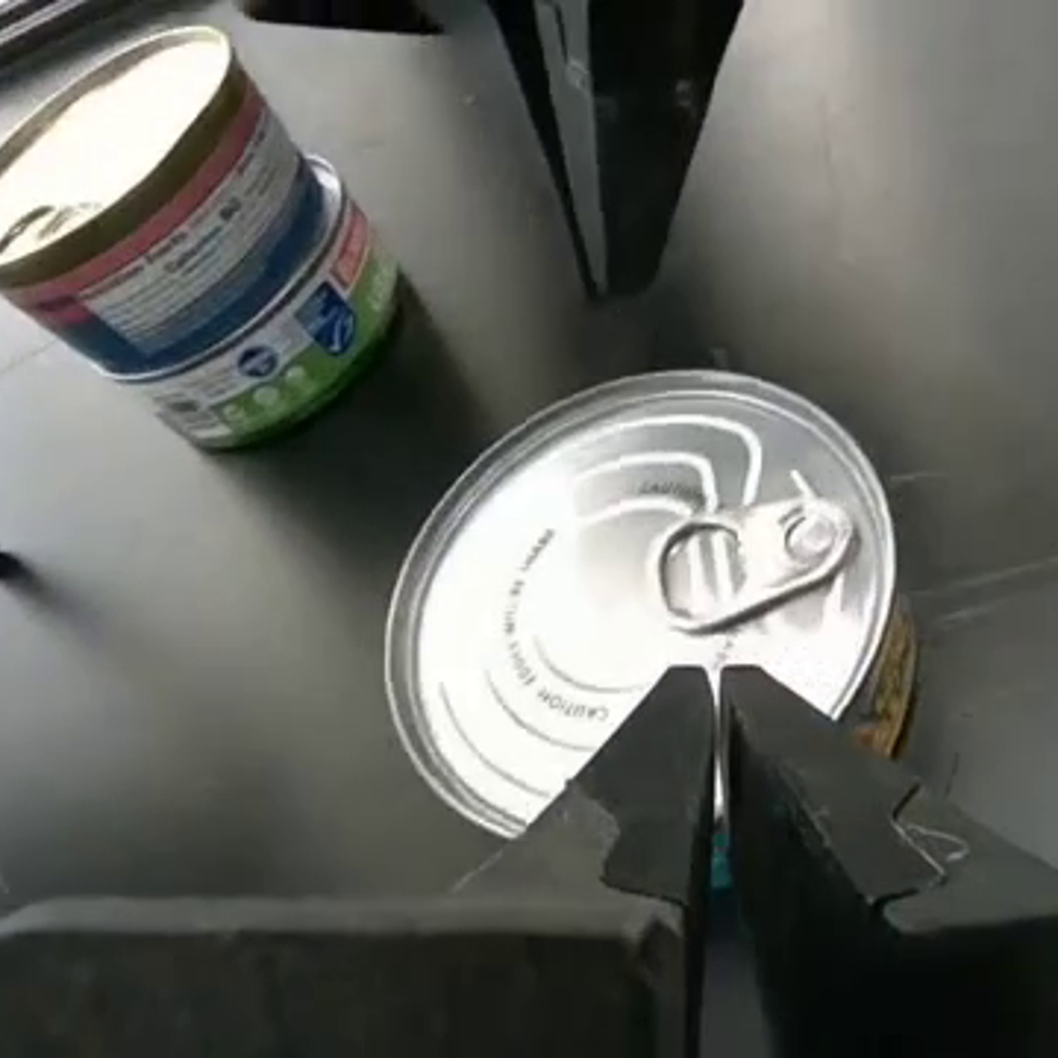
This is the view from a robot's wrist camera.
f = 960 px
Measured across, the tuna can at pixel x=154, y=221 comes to 7 cm.
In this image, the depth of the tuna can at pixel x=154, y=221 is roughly 21 cm.
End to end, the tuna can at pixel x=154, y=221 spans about 11 cm.
